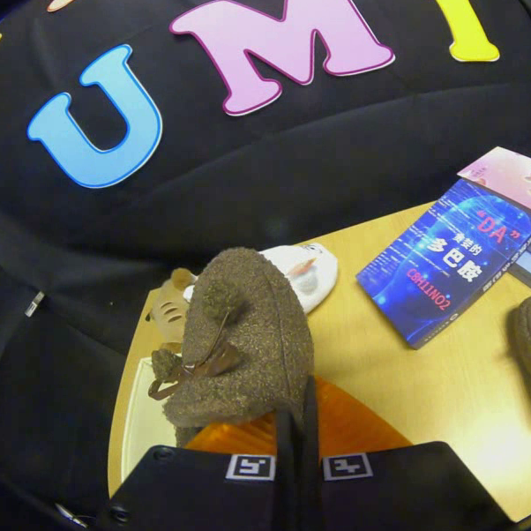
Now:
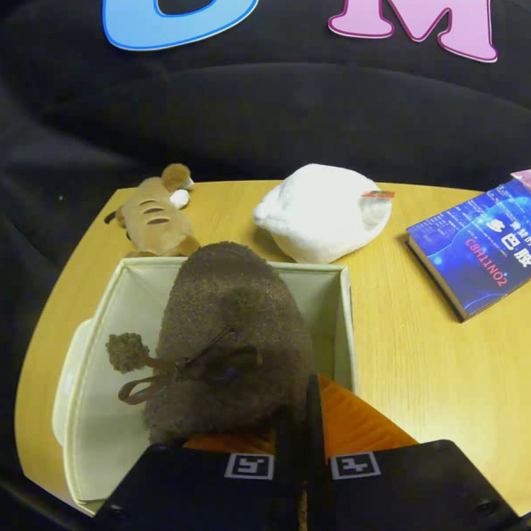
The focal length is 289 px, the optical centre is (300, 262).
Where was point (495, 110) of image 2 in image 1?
[422, 113]
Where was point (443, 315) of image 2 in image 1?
[398, 347]
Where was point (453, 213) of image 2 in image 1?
[395, 247]
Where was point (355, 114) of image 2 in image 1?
[293, 179]
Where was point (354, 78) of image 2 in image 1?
[273, 150]
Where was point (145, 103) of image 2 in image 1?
[135, 223]
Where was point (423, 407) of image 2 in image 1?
hidden
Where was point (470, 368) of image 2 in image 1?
[430, 391]
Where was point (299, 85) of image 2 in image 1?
[235, 175]
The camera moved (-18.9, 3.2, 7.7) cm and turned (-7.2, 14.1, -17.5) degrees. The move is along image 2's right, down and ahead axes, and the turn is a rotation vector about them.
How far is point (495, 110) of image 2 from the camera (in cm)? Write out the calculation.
In image 1: (422, 113)
Lens distortion: too large to triangulate
Depth ≈ 45.0 cm
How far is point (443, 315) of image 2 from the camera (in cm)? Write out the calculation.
In image 1: (398, 347)
Lens distortion: too large to triangulate
Depth ≈ 35.5 cm
